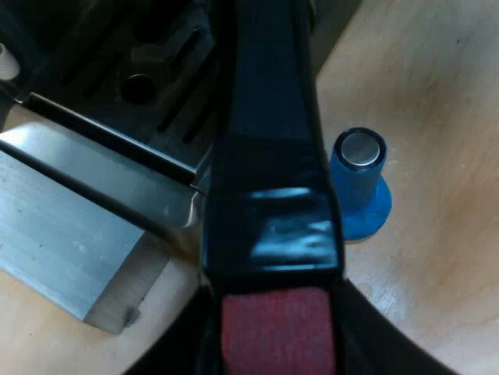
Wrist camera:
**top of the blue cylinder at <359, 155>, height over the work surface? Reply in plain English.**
The top of the blue cylinder at <359, 155> is 6.9 cm above the work surface.

